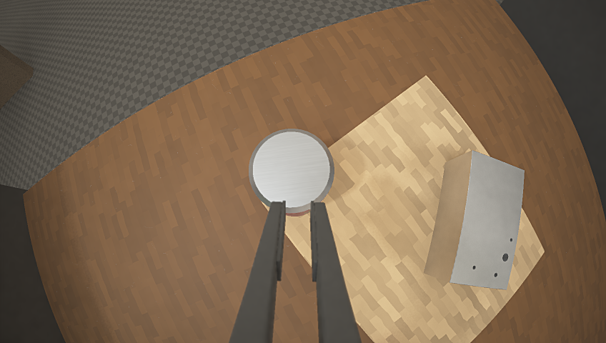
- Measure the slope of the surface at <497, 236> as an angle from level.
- Roughly 0°.
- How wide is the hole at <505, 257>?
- Roughly 1 cm.
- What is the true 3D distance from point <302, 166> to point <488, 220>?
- Roughly 22 cm.
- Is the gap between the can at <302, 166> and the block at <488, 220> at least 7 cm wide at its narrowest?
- Yep.
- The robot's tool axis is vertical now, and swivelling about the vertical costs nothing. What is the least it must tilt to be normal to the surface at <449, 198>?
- Roughly 90°.
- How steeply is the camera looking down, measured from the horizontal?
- Roughly 79°.
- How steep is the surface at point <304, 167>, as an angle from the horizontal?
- Roughly 0°.
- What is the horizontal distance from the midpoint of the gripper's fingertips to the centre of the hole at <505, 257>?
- Roughly 24 cm.
